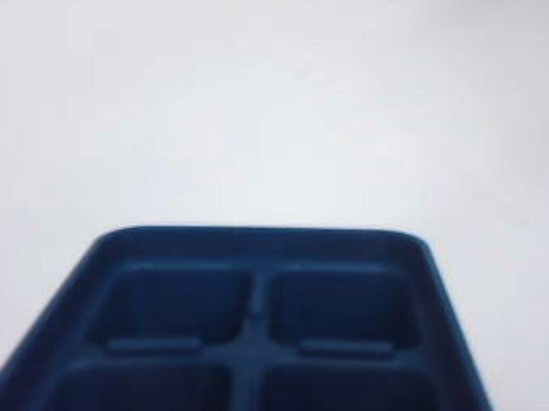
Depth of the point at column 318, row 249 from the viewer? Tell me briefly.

Around 13.7 cm.

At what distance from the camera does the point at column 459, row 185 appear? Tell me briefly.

Approximately 21.9 cm.

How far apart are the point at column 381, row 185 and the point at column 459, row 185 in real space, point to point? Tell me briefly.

Estimated: 2.6 cm.

